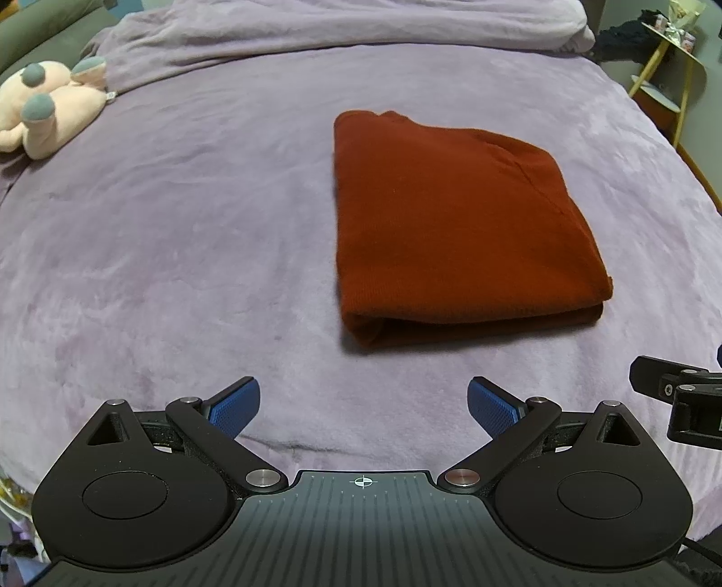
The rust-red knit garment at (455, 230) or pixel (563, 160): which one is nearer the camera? The rust-red knit garment at (455, 230)
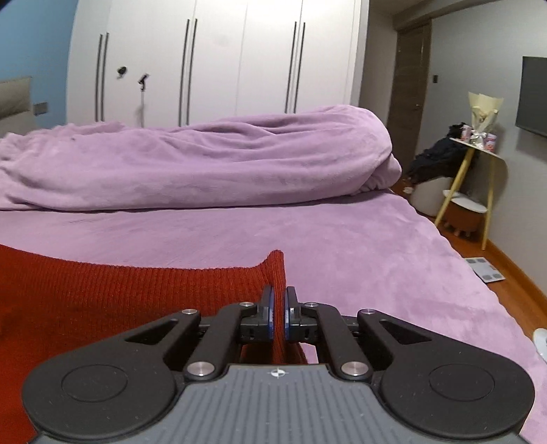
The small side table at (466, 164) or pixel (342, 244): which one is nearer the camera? Pixel (342, 244)
